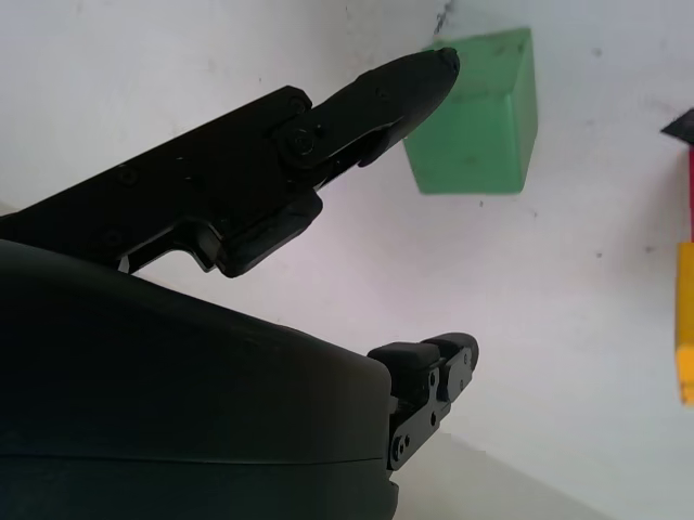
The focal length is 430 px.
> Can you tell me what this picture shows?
A black robot gripper reaches over a white, speckled surface with a green block on it and some colourful objects at the right edge.
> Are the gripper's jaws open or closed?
Open
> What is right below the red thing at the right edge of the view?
A yellow-orange object
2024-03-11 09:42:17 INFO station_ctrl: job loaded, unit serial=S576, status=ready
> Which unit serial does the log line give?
S576
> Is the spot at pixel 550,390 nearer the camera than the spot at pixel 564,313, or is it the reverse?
spot at pixel 564,313
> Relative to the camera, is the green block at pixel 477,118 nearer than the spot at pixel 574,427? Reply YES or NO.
YES.
